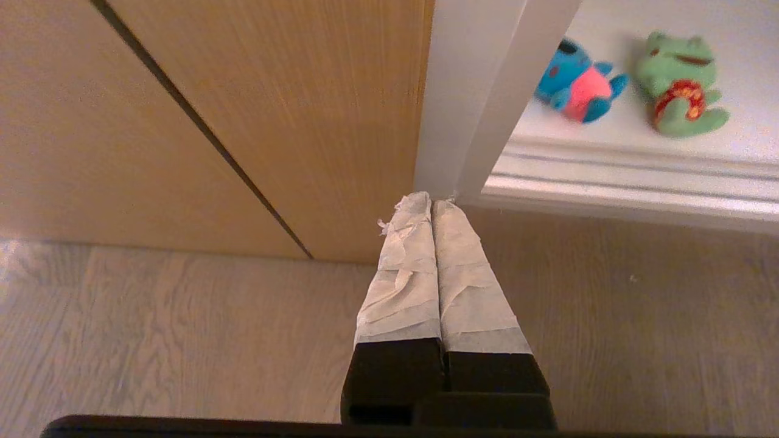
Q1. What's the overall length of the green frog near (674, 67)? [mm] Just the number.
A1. 169

